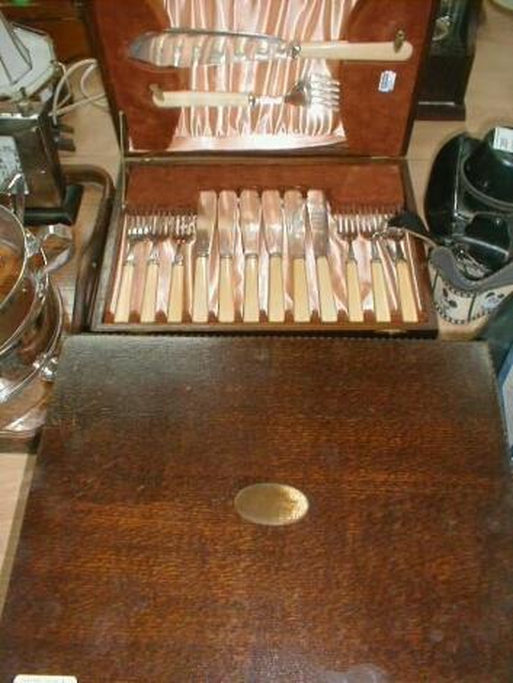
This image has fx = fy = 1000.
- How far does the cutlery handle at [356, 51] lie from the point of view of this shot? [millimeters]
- 1121mm
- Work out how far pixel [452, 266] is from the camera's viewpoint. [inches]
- 42.2in
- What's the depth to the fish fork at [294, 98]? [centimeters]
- 120.0cm
